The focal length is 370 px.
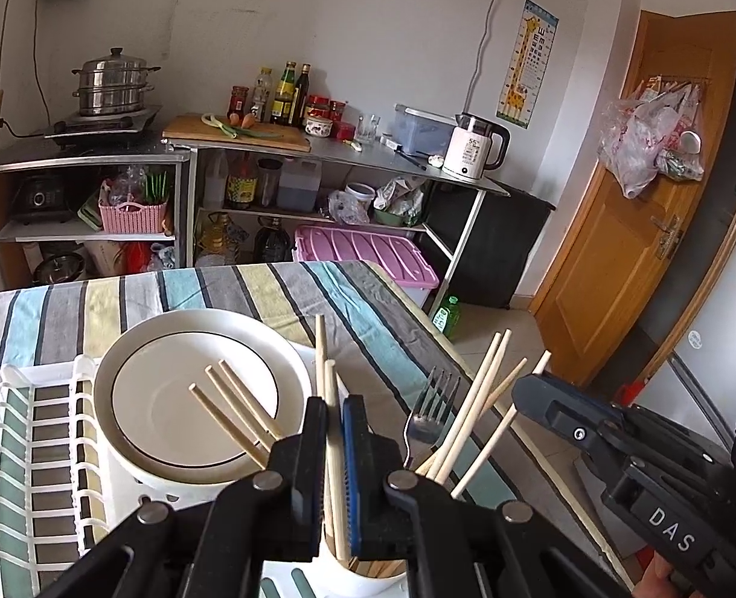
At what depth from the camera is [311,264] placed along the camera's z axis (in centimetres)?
53.8

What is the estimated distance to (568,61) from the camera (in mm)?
1473

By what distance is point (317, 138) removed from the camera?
1.230 metres

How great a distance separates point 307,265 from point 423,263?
1033 millimetres

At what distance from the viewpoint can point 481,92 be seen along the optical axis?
1.496 m

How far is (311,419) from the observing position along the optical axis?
10.2cm

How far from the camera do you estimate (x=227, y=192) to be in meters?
1.302

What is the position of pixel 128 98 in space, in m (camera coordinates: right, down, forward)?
(-0.717, -0.635, 0.848)

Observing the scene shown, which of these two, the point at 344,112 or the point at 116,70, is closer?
the point at 116,70

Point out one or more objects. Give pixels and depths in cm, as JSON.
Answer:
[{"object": "white cup", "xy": [368, 575], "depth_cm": 16.2}, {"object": "fork", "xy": [432, 400], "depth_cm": 38.1}]

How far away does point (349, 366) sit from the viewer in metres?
0.391

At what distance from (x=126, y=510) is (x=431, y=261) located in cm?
153.5

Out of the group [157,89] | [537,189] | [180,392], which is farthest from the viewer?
[537,189]

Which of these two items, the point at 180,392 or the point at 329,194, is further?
the point at 329,194

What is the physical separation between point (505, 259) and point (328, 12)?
1455mm

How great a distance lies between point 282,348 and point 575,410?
206 mm

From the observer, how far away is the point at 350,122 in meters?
1.401

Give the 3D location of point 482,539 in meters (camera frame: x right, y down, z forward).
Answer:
(0.025, 0.049, 0.063)
